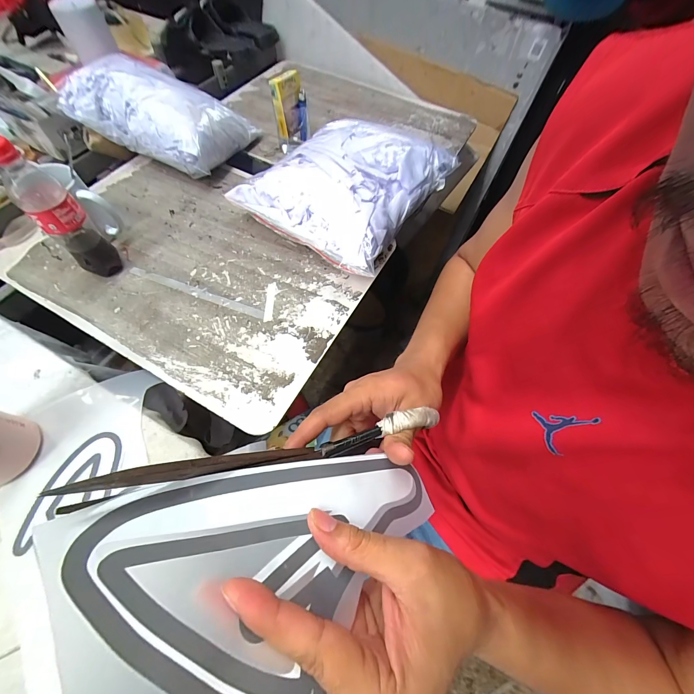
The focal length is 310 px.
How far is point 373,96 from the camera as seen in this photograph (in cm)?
78.2

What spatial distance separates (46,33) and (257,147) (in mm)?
678

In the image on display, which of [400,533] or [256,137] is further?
[256,137]

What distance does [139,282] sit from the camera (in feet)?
1.587

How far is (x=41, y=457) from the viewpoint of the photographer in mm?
366

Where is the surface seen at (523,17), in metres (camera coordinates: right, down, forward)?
(0.449, -0.836, 0.790)

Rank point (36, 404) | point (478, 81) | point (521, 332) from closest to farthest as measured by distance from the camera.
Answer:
point (521, 332), point (36, 404), point (478, 81)

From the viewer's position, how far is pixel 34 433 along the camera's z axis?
0.365 meters

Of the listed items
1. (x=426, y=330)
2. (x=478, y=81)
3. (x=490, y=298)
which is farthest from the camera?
(x=478, y=81)

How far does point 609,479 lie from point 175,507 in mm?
281

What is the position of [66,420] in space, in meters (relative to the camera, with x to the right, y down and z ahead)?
(-0.349, 0.092, 0.387)

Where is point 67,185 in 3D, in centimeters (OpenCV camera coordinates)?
(-40.4, -23.4, 45.0)

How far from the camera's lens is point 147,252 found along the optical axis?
51.5 cm

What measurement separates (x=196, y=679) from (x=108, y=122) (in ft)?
2.558

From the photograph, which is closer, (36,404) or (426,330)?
(426,330)

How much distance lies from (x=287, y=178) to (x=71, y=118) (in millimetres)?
421

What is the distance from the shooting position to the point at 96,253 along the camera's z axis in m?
0.458

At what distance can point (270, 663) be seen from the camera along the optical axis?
13.4 centimetres

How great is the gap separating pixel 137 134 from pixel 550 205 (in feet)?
2.153

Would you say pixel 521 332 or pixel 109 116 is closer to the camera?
pixel 521 332

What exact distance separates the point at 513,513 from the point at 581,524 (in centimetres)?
8.1

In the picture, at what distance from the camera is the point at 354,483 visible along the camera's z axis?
202 millimetres

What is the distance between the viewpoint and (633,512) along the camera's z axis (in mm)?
214
